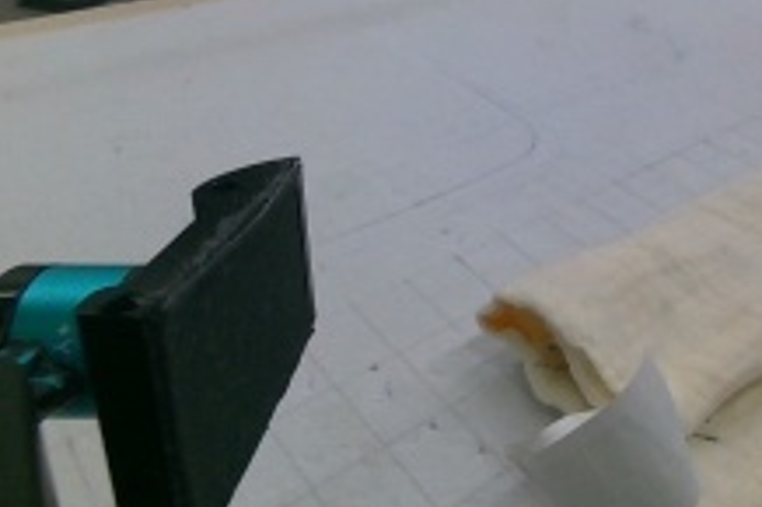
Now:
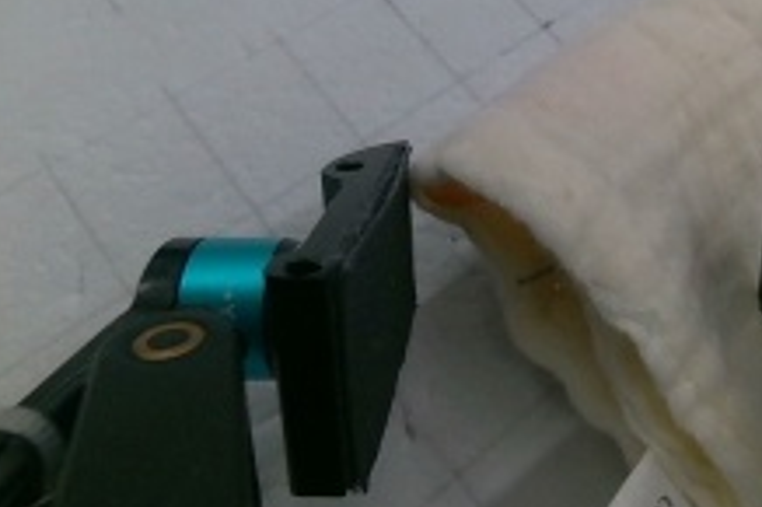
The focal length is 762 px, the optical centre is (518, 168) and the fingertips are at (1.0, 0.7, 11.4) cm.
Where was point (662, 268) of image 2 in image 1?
[600, 327]
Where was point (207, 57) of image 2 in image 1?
[371, 289]
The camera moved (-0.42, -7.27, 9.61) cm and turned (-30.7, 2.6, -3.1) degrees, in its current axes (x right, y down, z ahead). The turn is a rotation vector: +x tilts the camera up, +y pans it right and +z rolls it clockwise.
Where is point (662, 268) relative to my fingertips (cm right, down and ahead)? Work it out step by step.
Match in image 1: (600, 327)
Lens distortion: small
Corrected for the turn = (600, 327) rotated by (30.7, -2.6, 3.1) degrees = (569, -89)
Parallax in y = -89 − 268 = -357 px
Pixels from centre = -89 − 168 = -257 px
Depth = (focal length × move down − pixels from centre × move ahead) / parallax = (762 × (-7.27) − (-257) × 9.61) / (-357) = (-5539.74 − (-2469.77)) / (-357) = -3069.97 / (-357) = 8.6 cm
Right of the camera = (x − centre x) × depth / focal length = (662 − 518) × 8.6 / 762 = 1.6 cm
Down from the camera = (y − centre y) × depth / focal length = (268 − 168) × 8.6 / 762 = 1.1 cm
Offset = (right, down, depth) − fingertips = (1.6, 1.1, 8.6) − (1.0, 0.7, 11.4) = (0.6, 0.4, -2.8) cm
If I closed now, would that point be between the fingertips? maybe
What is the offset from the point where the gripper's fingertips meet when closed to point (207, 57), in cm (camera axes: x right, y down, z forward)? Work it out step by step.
Match in image 1: (371, 289)
Lens distortion: small
Corrected for the turn = (371, 289) rotated by (30.7, -2.6, 3.1) degrees = (328, -146)
Parallax in y = -146 − 57 = -203 px
Pixels from centre = -146 − 168 = -314 px
Depth = (focal length × move down − pixels from centre × move ahead) / parallax = (762 × (-7.27) − (-314) × 9.61) / (-203) = (-5539.74 − (-3017.54)) / (-203) = -2522.2 / (-203) = 12.4 cm
Right of the camera = (x − centre x) × depth / focal length = (207 − 518) × 12.4 / 762 = -5.1 cm
Down from the camera = (y − centre y) × depth / focal length = (57 − 168) × 12.4 / 762 = -1.8 cm
Offset = (right, down, depth) − fingertips = (-5.1, -1.8, 12.4) − (1.0, 0.7, 11.4) = (-6.1, -2.5, 1.0) cm
If I closed now, would that point be between the fingertips? no
